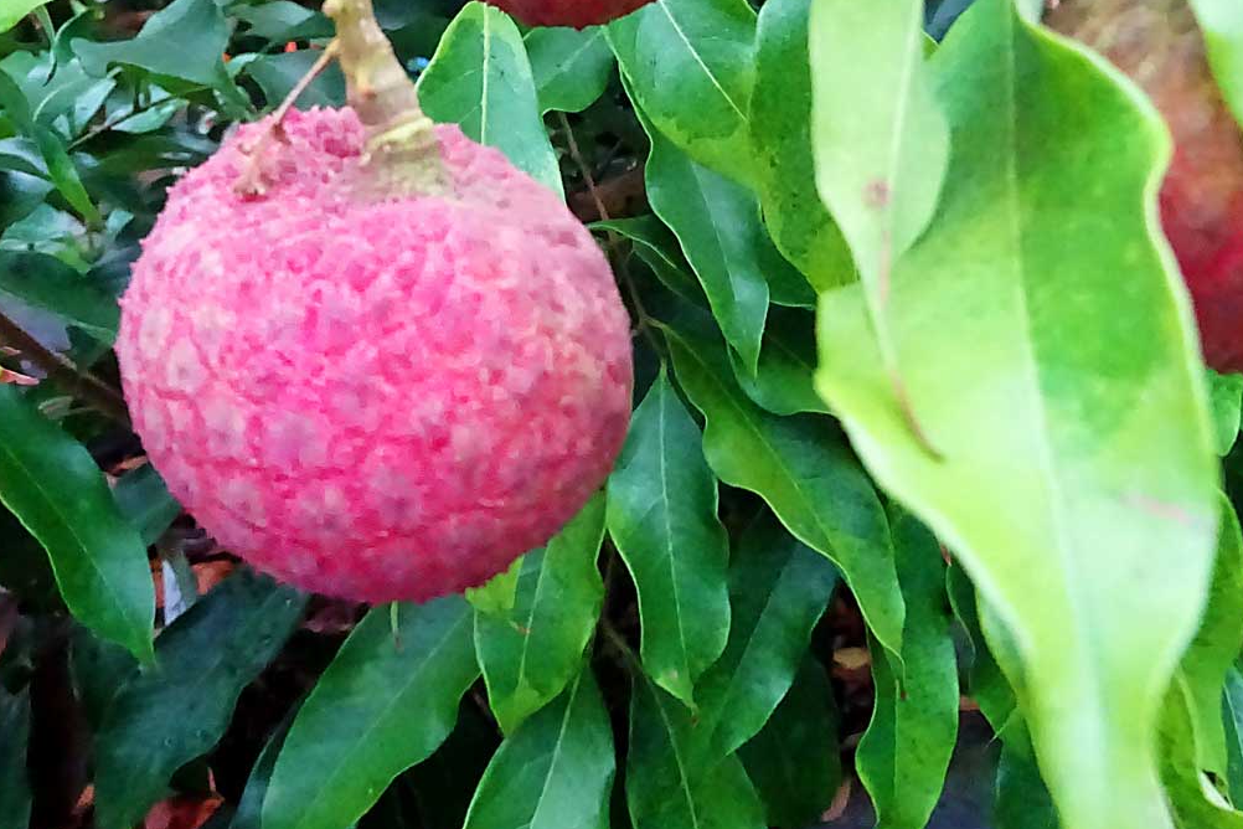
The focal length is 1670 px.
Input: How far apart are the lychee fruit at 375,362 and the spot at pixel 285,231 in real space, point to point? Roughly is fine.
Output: 14 mm
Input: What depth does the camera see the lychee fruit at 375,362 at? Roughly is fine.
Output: 130 mm
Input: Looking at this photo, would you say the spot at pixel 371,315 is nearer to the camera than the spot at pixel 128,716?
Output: yes
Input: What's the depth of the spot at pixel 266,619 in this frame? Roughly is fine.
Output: 263 mm
